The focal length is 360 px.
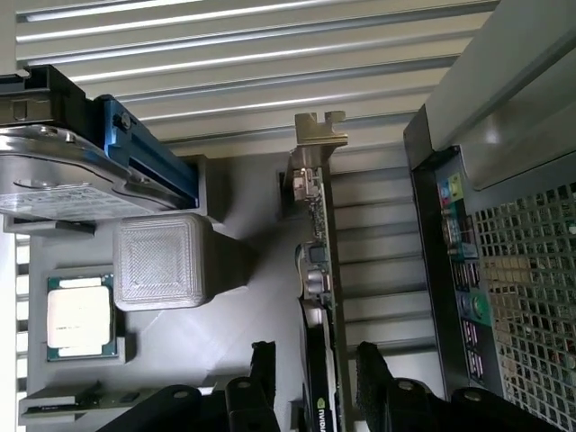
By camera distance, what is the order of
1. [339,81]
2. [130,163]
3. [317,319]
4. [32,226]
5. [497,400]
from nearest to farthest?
[497,400] < [130,163] < [317,319] < [32,226] < [339,81]

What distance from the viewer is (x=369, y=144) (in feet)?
0.843

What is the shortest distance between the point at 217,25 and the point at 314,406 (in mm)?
273

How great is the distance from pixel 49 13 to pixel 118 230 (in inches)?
11.26

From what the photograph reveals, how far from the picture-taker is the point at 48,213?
0.658 feet

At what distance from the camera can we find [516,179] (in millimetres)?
150

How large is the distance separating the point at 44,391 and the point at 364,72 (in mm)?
313

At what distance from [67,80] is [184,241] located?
0.208 feet

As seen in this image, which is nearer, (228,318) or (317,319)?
(317,319)

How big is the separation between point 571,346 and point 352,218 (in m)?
0.144

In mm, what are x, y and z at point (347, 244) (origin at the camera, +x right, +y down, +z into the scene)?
(43, 17, 250)

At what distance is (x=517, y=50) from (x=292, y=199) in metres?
0.157

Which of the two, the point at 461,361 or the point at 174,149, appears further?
the point at 174,149

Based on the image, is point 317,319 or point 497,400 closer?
point 497,400

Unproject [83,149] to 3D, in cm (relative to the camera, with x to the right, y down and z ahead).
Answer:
(-7.0, -2.4, 12.0)

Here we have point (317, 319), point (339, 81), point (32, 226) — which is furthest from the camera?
point (339, 81)

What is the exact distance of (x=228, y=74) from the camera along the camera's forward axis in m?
0.270

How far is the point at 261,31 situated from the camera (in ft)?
0.897

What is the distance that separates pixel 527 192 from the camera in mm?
143

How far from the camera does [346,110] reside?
0.261 meters

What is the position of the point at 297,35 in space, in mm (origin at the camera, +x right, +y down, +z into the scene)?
(8, -143, 272)

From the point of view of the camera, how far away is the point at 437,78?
0.259m

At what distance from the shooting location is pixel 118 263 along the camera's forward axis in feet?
0.352
